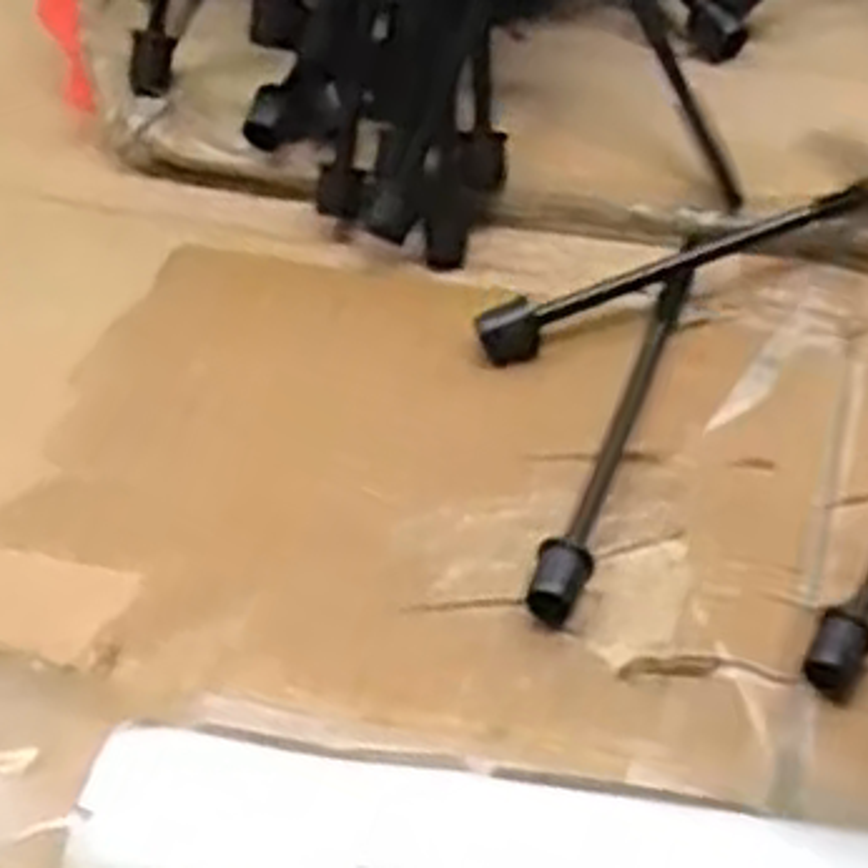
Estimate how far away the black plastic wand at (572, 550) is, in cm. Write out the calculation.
Opposite edges: (695, 272), (534, 616)
True span ≈ 7.2 cm
Apparent span = √((695 - 534)² + (616 - 272)²) = 380 px
Focal length ≈ 1570 px
Depth = focal length × true span / apparent span = 1570 × 7.2 / 380 = 29.7 cm
